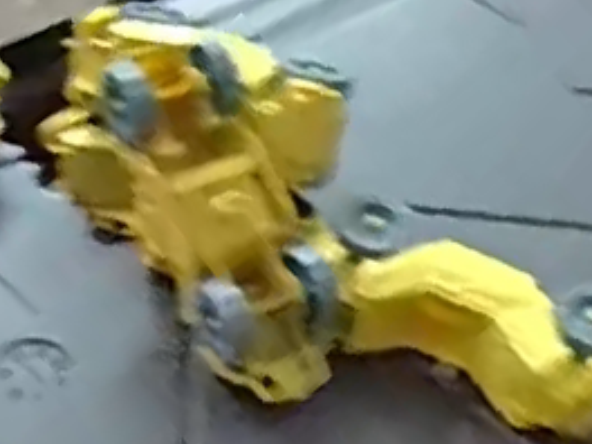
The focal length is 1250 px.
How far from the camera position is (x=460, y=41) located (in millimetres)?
842

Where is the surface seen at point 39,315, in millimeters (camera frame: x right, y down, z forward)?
(-128, 47, 616)

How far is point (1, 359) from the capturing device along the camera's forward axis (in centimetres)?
58.8

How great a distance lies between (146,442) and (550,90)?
39.1 centimetres

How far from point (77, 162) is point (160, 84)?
12.6 cm

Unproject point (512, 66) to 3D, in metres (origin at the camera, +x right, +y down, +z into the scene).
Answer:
(0.141, -0.102, 0.834)

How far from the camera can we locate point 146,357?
23.55 inches

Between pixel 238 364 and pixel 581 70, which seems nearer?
pixel 238 364

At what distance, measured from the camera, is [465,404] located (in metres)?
0.611

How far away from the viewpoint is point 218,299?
556 mm

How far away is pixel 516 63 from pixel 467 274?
28.0cm

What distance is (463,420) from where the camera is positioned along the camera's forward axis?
605mm

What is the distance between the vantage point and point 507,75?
82.4 cm

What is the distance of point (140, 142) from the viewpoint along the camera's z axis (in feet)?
1.970

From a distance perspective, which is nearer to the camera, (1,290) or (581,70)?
(1,290)

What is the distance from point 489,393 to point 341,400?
6.8 centimetres

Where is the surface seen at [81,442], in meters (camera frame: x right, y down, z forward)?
(-0.098, 0.101, 0.564)

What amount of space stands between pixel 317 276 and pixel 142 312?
102 millimetres

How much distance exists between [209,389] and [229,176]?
101 mm

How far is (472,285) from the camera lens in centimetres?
59.3

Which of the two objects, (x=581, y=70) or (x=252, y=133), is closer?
(x=252, y=133)
